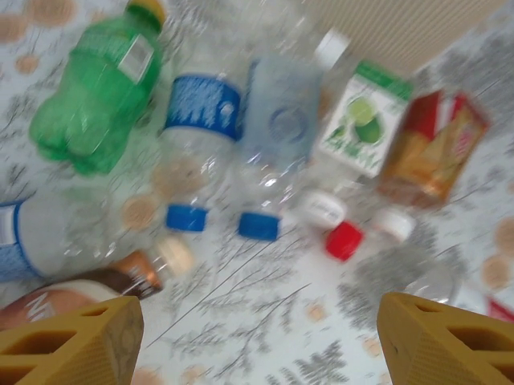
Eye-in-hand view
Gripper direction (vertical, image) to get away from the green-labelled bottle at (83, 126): down.
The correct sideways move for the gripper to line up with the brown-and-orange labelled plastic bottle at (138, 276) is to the left.
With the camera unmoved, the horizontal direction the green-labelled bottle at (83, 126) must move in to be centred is right.
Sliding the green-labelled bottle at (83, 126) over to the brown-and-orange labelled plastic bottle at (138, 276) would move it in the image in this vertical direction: down.
